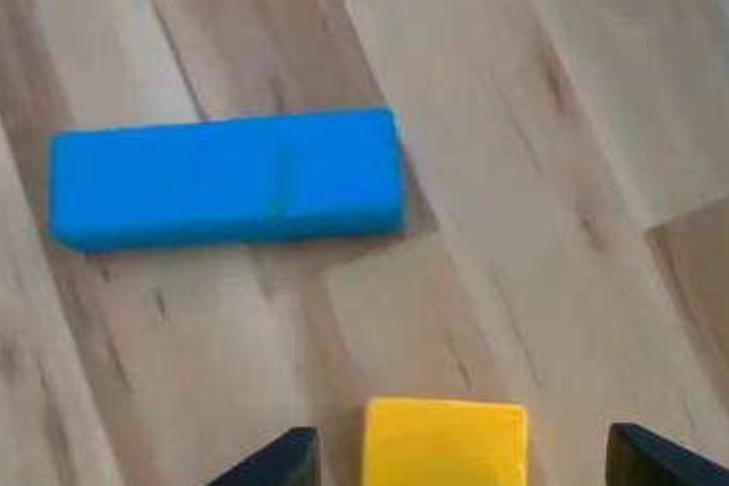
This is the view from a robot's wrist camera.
1. If the photo is revealed on screen with a downward wipe, which of the blue bar or the yellow cube at (440, 484) shows up first?
[A] the blue bar [B] the yellow cube
A
2. If the arm picks up the blue bar and sets it down on the yellow cube at (440, 484), is its sideways motion in the image rightward?
[A] no [B] yes
B
3. Rotating the image by a full turn, which half holds the blue bar, left or right?
[A] right [B] left
B
